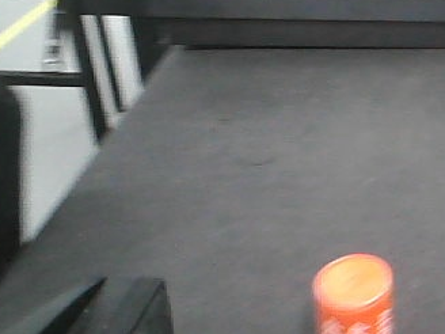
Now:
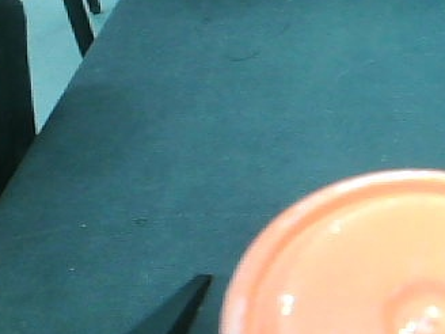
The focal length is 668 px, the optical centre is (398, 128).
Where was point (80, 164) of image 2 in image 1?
[67, 285]
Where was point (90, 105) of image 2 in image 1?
[88, 214]
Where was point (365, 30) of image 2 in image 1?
[395, 134]
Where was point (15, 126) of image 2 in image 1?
[5, 237]
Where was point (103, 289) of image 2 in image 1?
out of view
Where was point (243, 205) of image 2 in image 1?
out of view
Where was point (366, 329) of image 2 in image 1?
out of view
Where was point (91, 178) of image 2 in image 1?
hidden
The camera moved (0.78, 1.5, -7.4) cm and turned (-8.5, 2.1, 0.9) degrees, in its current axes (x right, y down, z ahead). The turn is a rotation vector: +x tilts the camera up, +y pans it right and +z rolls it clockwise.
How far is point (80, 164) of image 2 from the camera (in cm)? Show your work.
Match in image 1: (67, 285)
Lens distortion: small
With the camera's turn undone = (67, 285) rotated by (8.5, -2.1, -0.9) degrees = (46, 190)
Shift in x = 46 - 80 = -34 px
Pixels from centre = 46 - 398 = -352 px
Depth = (focal length * move right - pixels from centre * move ahead) / shift = (668 * 0.78 - (-352) * (-7.4)) / (-34) = (521.04 - 2604.8) / (-34) = -2083.76 / (-34) = 61.3 cm
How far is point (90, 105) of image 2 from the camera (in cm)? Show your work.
Match in image 1: (88, 214)
Lens distortion: small
With the camera's turn undone = (88, 214) rotated by (8.5, -2.1, -0.9) degrees = (61, 120)
Shift in x = 61 - 90 = -29 px
Pixels from centre = 61 - 398 = -337 px
Depth = (focal length * move right - pixels from centre * move ahead) / shift = (668 * 0.78 - (-337) * (-7.4)) / (-29) = (521.04 - 2493.8) / (-29) = -1972.76 / (-29) = 68.0 cm
